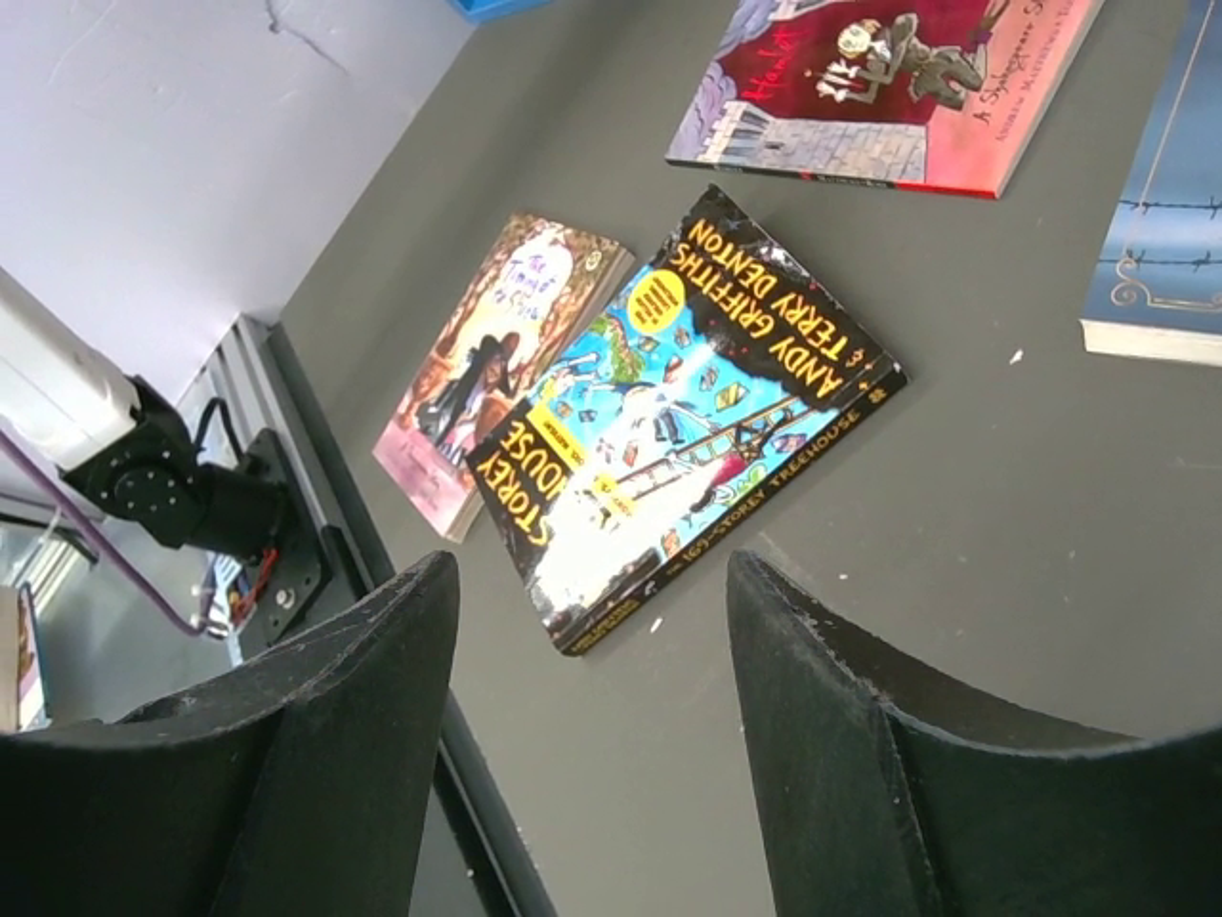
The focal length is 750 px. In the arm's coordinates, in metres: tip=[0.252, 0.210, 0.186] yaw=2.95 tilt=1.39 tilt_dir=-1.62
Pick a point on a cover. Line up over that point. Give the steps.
Cover: pixel (722, 371)
Going straight down, the gripper lands at: (872, 692)
Error right in the image: about -0.037 m
Error up in the image: about 0.139 m
Image right, in the arm's axes = (cos(yaw), sin(yaw)) = (cos(2.95), sin(2.95)) = (-0.982, 0.190)
Image up, in the arm's axes = (-sin(yaw), cos(yaw)) = (-0.190, -0.982)
Move = error right * image right + error up * image up = -0.037 * (-0.982, 0.190) + 0.139 * (-0.190, -0.982) = (0.010, -0.144) m
Goal = tip + move = (0.252, 0.210) + (0.010, -0.144) = (0.262, 0.066) m
Distance to move = sqrt(0.010^2 + (-0.144)^2) = 0.144 m
Lined up before the move (within 0.02 m)? 0.144 >= 0.02, so no
